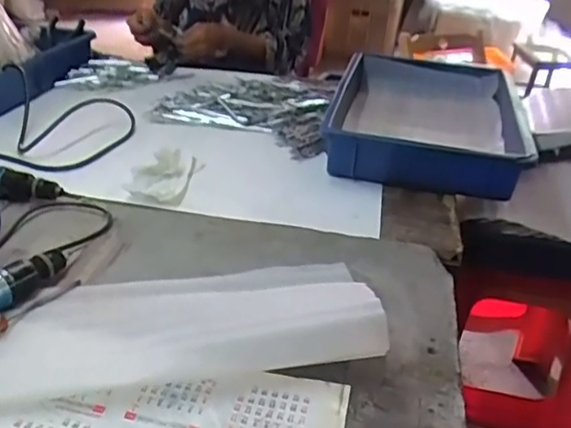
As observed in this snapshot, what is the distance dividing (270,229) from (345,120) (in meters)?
0.45

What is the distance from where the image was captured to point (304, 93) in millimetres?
1148

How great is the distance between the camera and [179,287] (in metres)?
0.60

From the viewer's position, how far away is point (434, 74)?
1.13 meters

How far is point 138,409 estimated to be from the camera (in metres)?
0.47

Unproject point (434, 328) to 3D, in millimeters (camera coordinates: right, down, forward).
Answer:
(143, 111, 569)

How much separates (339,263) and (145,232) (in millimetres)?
236

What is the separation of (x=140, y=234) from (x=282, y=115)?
1.511 feet

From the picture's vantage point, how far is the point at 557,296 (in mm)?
975

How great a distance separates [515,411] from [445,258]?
57.5cm

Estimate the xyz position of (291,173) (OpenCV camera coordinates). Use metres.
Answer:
(0.009, -0.064, 0.925)

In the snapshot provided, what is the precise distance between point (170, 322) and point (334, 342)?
15.3 centimetres

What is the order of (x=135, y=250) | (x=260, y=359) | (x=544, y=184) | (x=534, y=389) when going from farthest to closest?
(x=534, y=389) → (x=544, y=184) → (x=135, y=250) → (x=260, y=359)

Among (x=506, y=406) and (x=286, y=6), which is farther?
(x=286, y=6)

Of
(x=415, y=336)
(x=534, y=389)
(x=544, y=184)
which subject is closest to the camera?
(x=415, y=336)

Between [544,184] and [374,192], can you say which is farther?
[544,184]

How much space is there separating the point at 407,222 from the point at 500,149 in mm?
288

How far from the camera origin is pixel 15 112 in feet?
3.22

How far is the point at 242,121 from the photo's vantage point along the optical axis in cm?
105.6

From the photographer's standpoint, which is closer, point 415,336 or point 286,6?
point 415,336

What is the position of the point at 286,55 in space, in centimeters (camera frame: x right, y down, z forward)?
(0.2, -41.9, 154.6)

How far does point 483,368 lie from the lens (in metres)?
1.48

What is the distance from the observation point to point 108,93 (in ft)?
3.67
